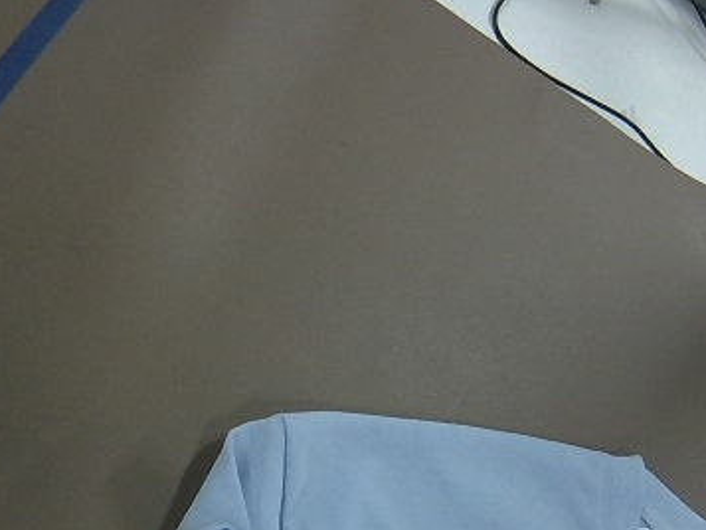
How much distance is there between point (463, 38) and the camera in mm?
457

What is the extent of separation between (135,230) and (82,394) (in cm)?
6.5

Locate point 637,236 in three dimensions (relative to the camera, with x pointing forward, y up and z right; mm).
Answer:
(453, 13, 136)

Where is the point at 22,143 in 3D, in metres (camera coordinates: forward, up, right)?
(0.312, 0.042, -0.113)

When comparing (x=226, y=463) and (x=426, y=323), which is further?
(x=426, y=323)

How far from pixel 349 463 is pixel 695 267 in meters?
0.233

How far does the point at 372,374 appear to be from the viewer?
1.114 feet

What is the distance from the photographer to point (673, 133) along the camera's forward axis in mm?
707

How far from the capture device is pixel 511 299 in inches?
15.42

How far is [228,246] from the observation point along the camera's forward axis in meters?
0.334

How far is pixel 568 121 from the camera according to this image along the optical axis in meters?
0.469

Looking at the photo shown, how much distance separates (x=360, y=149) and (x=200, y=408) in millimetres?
142

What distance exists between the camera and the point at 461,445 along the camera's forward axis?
13.53 inches

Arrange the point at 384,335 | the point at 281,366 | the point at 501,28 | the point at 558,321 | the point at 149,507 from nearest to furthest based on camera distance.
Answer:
the point at 149,507, the point at 281,366, the point at 384,335, the point at 558,321, the point at 501,28

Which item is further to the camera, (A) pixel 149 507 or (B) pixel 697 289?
(B) pixel 697 289

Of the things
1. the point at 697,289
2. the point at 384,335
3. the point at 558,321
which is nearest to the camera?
the point at 384,335

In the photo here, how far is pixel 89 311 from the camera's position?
295mm

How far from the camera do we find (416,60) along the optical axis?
0.433 meters

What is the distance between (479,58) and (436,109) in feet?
0.165

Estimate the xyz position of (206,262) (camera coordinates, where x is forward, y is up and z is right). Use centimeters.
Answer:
(32.6, 0.1, -5.2)

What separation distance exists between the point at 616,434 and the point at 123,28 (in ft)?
0.843

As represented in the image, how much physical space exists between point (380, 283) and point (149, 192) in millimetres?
96

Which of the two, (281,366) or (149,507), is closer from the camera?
(149,507)
